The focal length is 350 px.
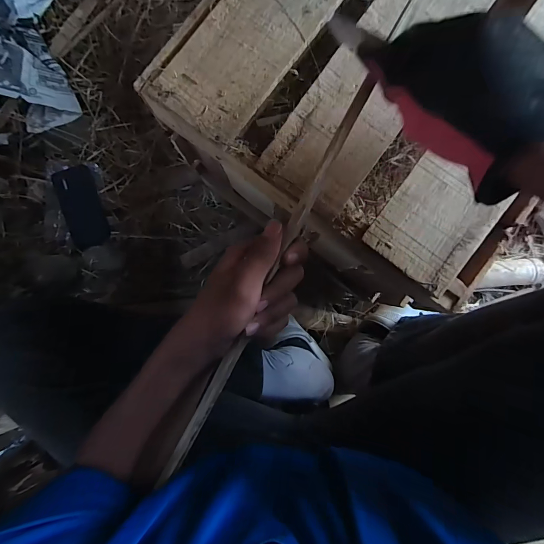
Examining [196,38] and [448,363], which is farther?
[448,363]

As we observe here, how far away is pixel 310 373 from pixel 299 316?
0.124 m

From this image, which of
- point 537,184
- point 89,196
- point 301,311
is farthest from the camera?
point 89,196

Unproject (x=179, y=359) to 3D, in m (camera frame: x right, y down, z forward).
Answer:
(-0.085, 0.080, 0.316)

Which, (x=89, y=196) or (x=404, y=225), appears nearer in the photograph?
(x=404, y=225)

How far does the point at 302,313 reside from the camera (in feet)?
2.182

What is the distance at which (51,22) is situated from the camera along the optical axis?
706mm

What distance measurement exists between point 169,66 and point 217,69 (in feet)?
0.149

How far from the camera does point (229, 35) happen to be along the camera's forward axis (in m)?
0.324

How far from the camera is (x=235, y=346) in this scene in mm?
307

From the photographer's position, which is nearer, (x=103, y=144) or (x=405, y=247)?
(x=405, y=247)

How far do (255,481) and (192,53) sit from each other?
0.401 meters

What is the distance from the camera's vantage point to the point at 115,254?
2.410 feet

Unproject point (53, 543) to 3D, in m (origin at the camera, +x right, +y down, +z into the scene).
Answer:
(-0.145, 0.180, 0.229)

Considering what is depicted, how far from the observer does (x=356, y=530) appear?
23.8cm

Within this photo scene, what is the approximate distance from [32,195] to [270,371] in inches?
24.82

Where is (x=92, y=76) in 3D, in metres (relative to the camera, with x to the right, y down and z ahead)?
(-0.387, -0.420, 0.742)

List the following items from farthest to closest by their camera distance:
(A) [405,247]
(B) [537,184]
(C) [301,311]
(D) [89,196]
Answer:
(D) [89,196] → (C) [301,311] → (A) [405,247] → (B) [537,184]

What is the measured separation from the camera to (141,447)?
1.141ft

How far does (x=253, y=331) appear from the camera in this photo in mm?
289

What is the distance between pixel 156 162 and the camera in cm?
73.0

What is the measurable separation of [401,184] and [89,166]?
668 mm

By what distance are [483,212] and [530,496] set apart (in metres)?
0.265
